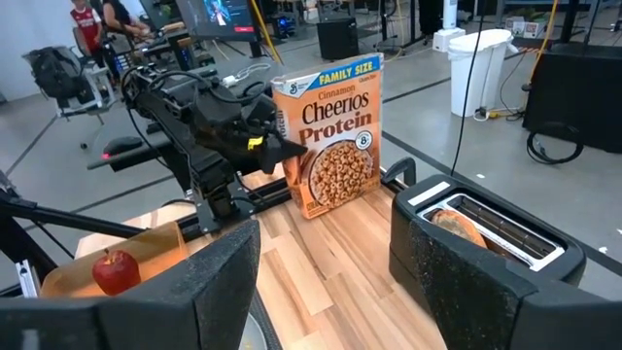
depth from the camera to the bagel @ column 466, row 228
That's 0.390 metres.
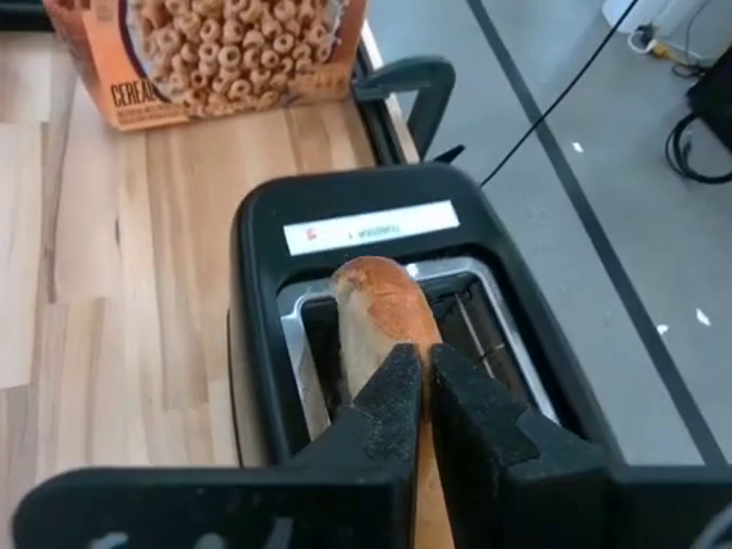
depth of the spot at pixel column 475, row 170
That's 1.605 metres.
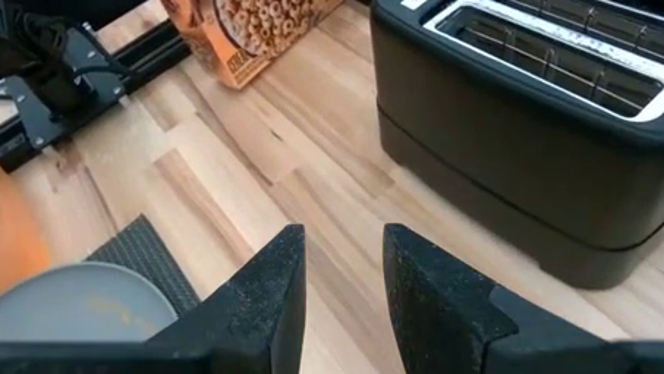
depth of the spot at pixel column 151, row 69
That's 0.588 metres.
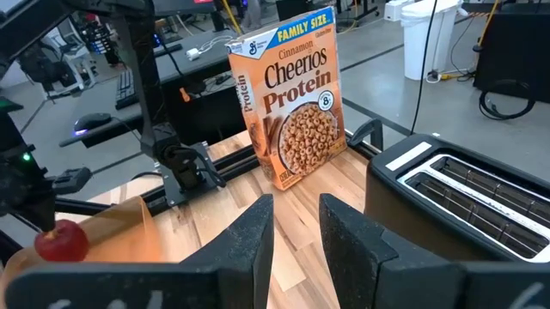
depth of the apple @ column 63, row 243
That's 0.480 metres.
